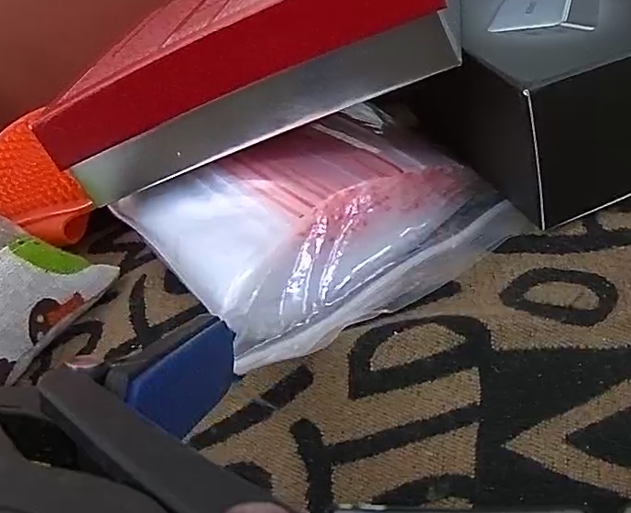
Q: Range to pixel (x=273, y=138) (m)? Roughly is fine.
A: Approx. 0.21 m.
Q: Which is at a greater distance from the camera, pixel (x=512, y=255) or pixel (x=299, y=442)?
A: Pixel (x=512, y=255).
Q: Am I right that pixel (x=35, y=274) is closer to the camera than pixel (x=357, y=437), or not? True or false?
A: False.
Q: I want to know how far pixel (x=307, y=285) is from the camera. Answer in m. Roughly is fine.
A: Approx. 0.17 m.
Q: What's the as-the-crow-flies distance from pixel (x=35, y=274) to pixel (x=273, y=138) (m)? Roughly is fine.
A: Approx. 0.09 m.
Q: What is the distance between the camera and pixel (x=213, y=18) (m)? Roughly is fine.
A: Approx. 0.18 m.
